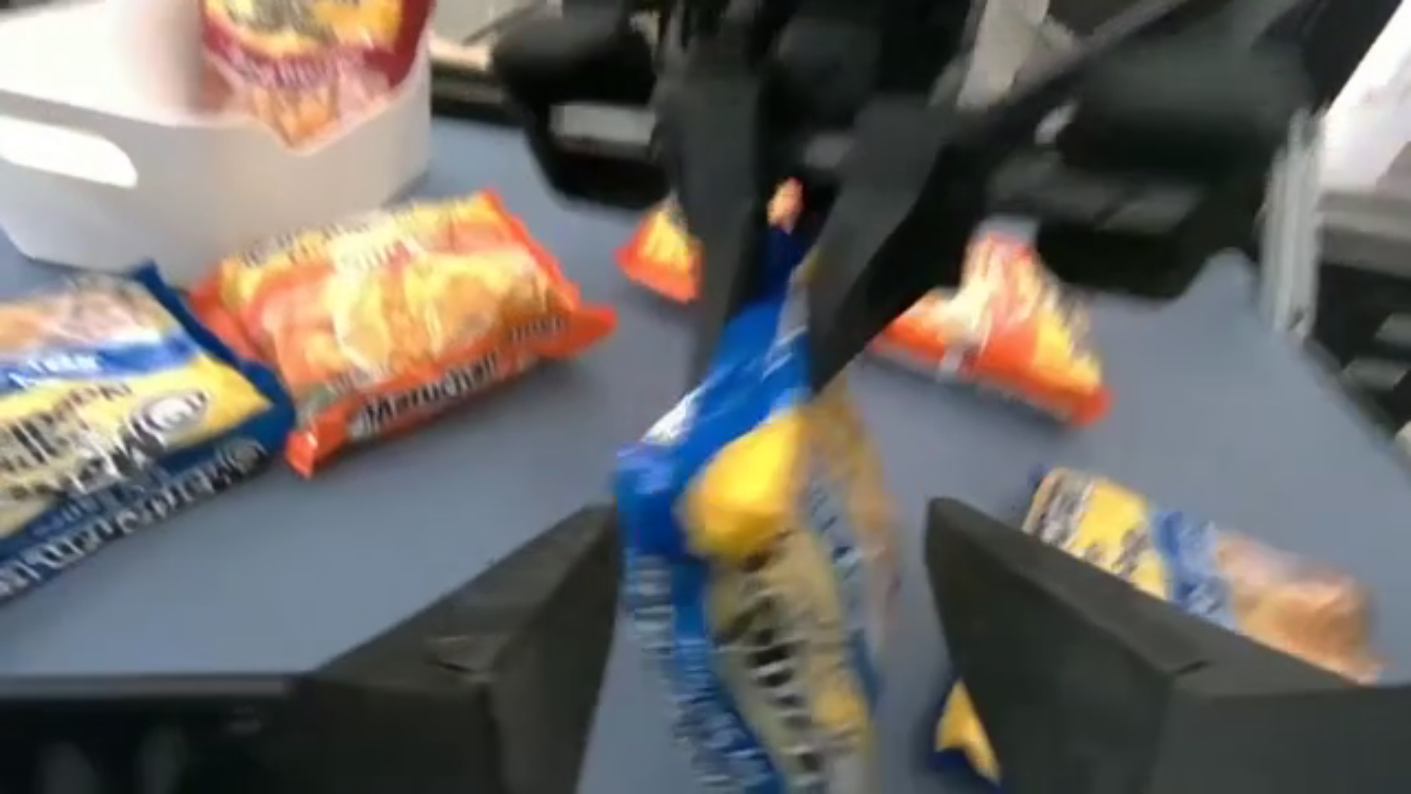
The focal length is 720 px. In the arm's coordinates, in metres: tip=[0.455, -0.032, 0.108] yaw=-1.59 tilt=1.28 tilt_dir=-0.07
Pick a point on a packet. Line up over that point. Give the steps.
Packet: pixel (750, 550)
Where the gripper would land: (777, 527)
Gap right in the image ≈ -0.004 m
Gap up in the image ≈ -0.002 m
Image right, in the arm's axes = (cos(yaw), sin(yaw)) = (cos(-1.59), sin(-1.59)) = (-0.019, -1.000)
Image up, in the arm's axes = (-sin(yaw), cos(yaw)) = (1.000, -0.019)
Move = gap right × image right + gap up × image up = -0.004 × (-0.019, -1.000) + (-0.002) × (1.000, -0.019) = (-0.002, 0.004) m
Goal = tip + move = (0.455, -0.032) + (-0.002, 0.004) = (0.453, -0.028) m
Distance to move = √((-0.002)² + 0.004²) = 0.004 m
Lined up before the move (within 0.02 m)? 0.004 < 0.02, so yes
